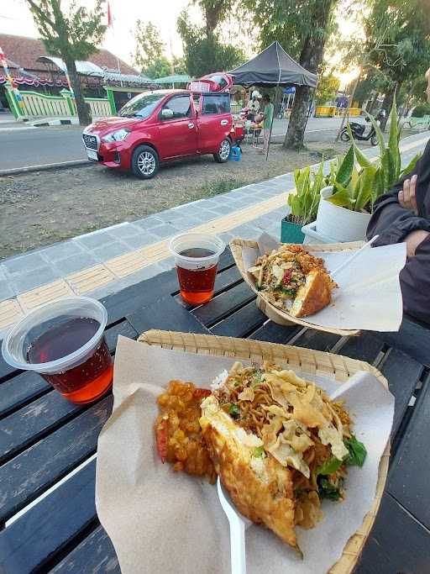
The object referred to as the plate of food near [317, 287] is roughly 0.212 metres long.
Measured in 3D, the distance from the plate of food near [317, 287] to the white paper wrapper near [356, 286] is 0.074 metres.
